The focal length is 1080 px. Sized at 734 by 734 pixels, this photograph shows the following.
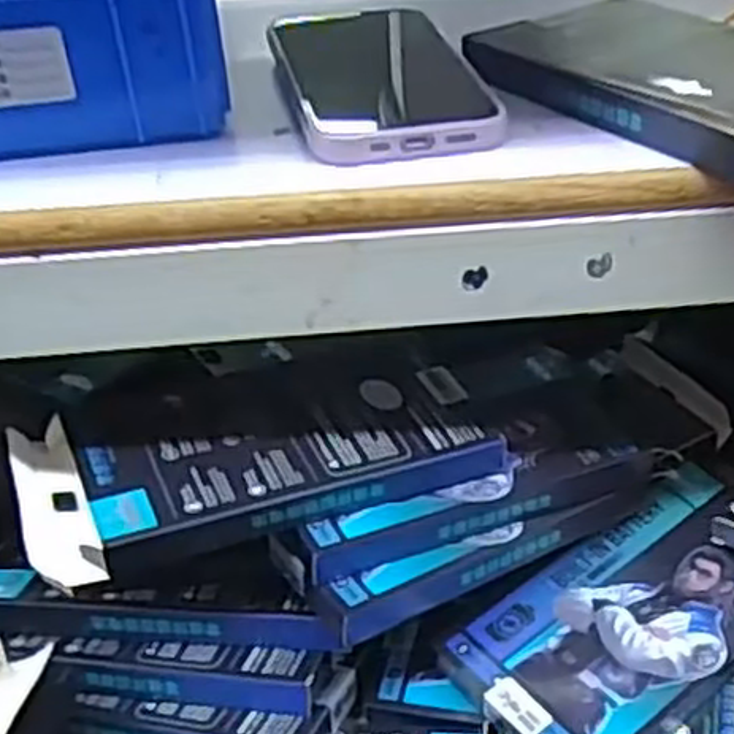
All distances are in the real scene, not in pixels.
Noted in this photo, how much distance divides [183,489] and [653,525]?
0.217 m

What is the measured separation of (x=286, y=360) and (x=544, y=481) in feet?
0.464

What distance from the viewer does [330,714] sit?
44.5cm

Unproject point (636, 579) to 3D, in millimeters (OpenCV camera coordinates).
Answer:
(122, 96, 472)

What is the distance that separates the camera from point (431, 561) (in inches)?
17.30

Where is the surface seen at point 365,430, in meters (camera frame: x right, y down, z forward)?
(0.000, 0.027, 0.457)

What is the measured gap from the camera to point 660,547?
482 mm

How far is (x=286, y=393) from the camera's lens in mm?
483

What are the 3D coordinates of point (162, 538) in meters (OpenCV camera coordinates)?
(-0.076, 0.066, 0.416)

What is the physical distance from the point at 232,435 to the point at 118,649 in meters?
0.103

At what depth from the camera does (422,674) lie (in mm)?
469

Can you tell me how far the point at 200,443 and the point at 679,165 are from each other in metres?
0.217

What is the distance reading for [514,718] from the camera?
0.429m

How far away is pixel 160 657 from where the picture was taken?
17.97 inches

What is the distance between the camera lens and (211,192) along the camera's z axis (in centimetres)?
39.2

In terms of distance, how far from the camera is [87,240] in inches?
15.38

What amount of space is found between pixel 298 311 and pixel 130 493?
0.097 metres
